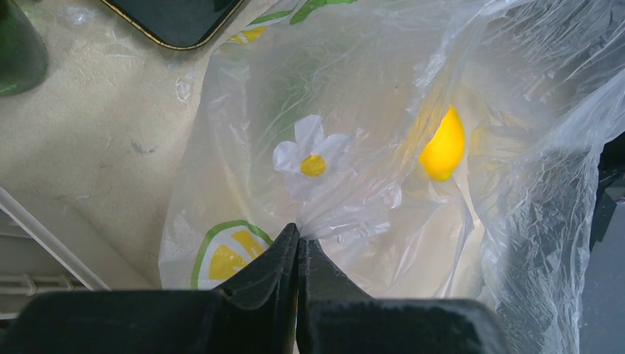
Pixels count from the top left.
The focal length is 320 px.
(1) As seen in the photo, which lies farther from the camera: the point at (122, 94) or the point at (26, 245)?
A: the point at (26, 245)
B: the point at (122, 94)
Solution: B
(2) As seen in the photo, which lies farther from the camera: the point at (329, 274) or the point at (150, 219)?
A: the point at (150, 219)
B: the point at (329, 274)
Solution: A
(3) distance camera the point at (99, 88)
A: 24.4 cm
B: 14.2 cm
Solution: A
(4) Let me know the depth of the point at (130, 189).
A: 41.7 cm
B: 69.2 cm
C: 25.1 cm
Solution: C
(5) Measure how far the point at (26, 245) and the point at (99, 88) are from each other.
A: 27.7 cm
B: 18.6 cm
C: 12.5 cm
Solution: C
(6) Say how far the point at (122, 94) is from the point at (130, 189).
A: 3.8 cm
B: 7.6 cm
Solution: B
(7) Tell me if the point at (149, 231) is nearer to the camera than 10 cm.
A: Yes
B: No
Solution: B
